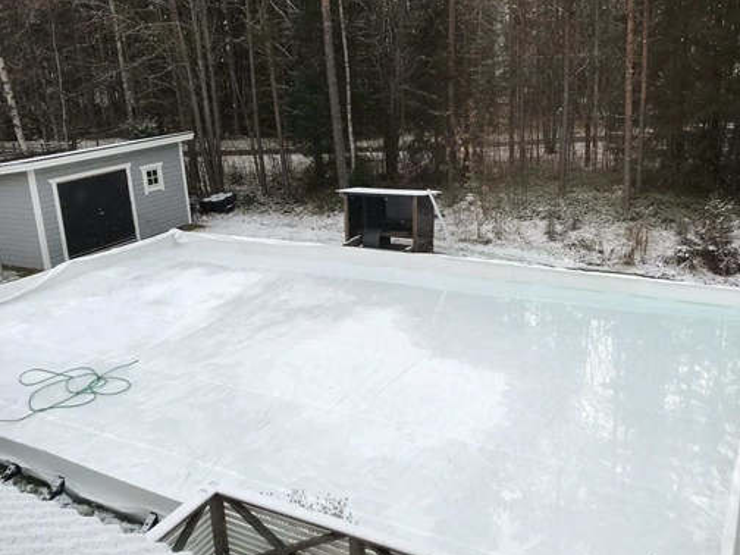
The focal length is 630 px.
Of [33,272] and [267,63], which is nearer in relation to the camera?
[33,272]

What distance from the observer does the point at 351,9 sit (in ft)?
48.9

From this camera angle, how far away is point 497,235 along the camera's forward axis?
36.7 ft

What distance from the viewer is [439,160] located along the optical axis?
50.5 ft

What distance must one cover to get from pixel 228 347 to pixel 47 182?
5679 millimetres

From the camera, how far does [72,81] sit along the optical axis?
18.6 meters

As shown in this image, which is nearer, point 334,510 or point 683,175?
point 334,510

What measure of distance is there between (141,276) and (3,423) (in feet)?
13.4

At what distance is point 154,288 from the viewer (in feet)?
27.5

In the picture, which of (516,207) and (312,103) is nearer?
(516,207)

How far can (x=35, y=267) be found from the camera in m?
10.2

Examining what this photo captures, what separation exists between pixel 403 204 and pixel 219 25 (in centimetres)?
1118

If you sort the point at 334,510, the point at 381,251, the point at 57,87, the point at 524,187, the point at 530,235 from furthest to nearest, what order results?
1. the point at 57,87
2. the point at 524,187
3. the point at 530,235
4. the point at 381,251
5. the point at 334,510

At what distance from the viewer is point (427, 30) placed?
48.1 ft

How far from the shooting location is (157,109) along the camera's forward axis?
1865 cm

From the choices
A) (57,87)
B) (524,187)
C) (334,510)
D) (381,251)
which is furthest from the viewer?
(57,87)

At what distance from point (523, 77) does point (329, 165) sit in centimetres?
586

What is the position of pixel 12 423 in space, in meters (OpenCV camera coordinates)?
(-2.93, 1.20, 5.07)

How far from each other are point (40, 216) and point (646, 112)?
12033 millimetres

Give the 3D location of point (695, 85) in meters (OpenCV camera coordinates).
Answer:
(6.31, -3.73, 12.29)

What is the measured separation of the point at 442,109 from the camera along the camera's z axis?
14959mm

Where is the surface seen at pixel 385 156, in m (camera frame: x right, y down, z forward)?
(0.38, -3.07, 15.77)

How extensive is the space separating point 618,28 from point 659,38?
2.08 m
